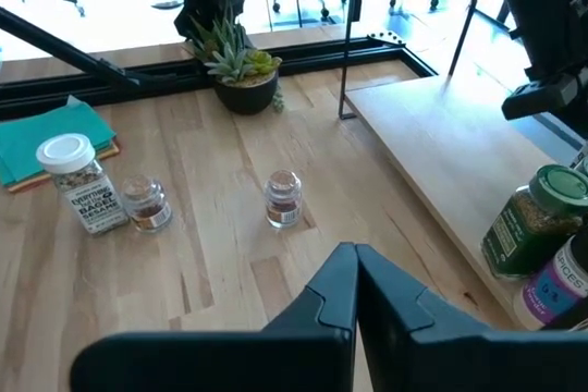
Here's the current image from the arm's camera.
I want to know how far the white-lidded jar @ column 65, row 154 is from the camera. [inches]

12.6

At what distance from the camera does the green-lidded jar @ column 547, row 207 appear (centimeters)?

26.2

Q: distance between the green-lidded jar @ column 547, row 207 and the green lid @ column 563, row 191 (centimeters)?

1.6

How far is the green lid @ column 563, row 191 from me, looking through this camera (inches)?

10.2

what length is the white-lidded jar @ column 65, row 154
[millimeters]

109

